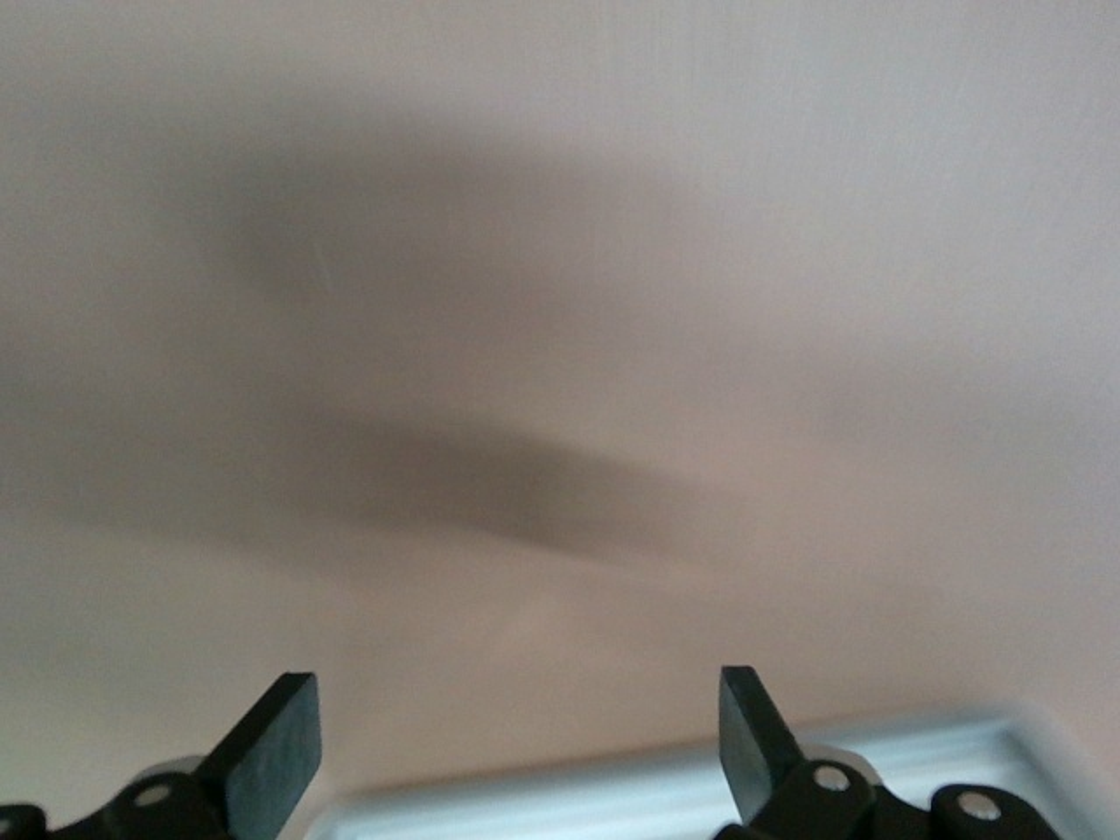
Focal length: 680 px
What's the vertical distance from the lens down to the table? 19.3 centimeters
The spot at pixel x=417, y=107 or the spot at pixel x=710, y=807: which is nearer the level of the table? the spot at pixel x=417, y=107
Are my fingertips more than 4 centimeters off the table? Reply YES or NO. YES
